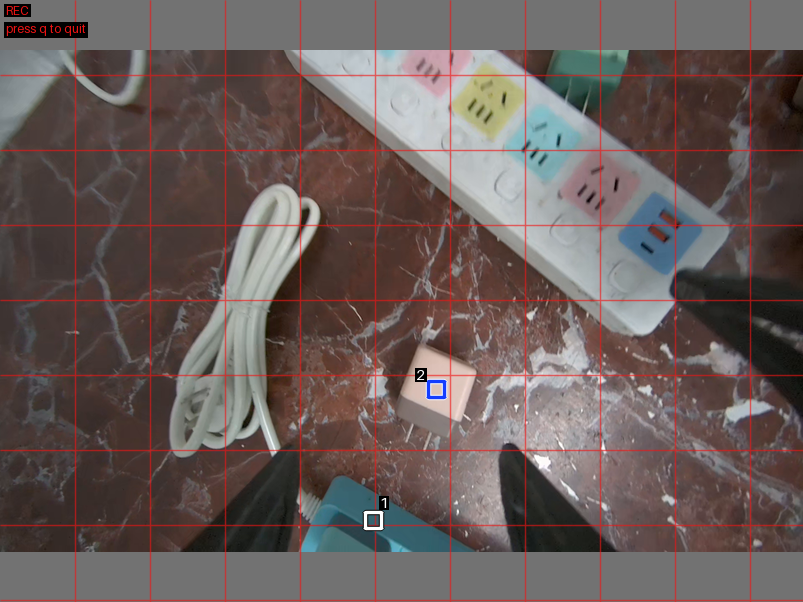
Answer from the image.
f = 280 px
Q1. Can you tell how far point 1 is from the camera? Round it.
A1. around 18cm

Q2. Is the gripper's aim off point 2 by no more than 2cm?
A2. no

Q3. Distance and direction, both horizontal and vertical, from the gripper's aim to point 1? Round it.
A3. left by 2cm, down by 11cm

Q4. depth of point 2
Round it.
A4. around 18cm

